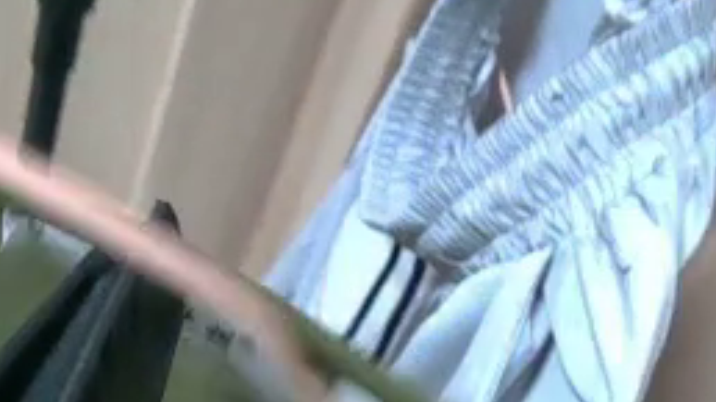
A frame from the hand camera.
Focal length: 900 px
### Pick the nearer of the spot at pixel [611, 386] and the spot at pixel [484, 281]. Format: JSON
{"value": "spot at pixel [611, 386]"}

### Let me check the distance from the spot at pixel [606, 176] to the spot at pixel [545, 389]. Use inches. A rough figure will do. Format: JSON
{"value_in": 3}

### the spot at pixel [606, 176] further than 20 in from cam
Format: JSON
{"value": false}

### camera distance: the spot at pixel [473, 48] less than the spot at pixel [561, 356]? Format: JSON
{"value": false}

